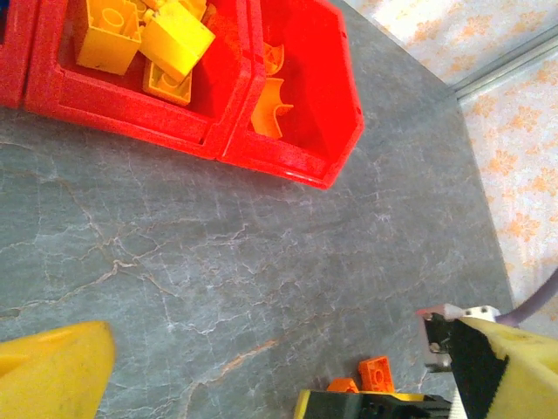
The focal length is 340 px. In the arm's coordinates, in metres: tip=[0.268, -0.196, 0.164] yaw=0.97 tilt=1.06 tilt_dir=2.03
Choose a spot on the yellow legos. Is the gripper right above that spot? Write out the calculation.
Yellow legos: pixel (144, 39)
Spot straight below the gripper: (114, 351)
Error right in the picture ≈ -0.028 m, after correcting for the viewing angle (in raw pixels, the point is right of the landing spot)
Error up in the picture ≈ 0.197 m
Picture right, in the arm's axes = (cos(yaw), sin(yaw)) = (cos(0.97), sin(0.97)) = (0.565, 0.825)
Picture up, in the arm's axes = (-sin(yaw), cos(yaw)) = (-0.825, 0.565)
Move = error right × picture right + error up × picture up = -0.028 × (0.565, 0.825) + 0.197 × (-0.825, 0.565) = (-0.178, 0.088) m
Goal = tip + move = (0.268, -0.196) + (-0.178, 0.088) = (0.090, -0.108) m
Length of the move = √((-0.178)² + 0.088²) = 0.199 m
Lined up (within 0.02 m)? 0.199 ≥ 0.02, so no
